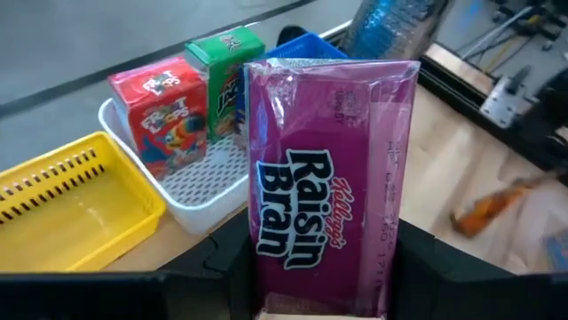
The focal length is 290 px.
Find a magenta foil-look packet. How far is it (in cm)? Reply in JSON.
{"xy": [330, 108], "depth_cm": 6.6}
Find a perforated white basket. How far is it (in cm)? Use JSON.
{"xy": [204, 191], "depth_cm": 32.9}
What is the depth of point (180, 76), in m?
0.249
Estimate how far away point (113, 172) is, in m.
0.309
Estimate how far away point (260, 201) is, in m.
0.071
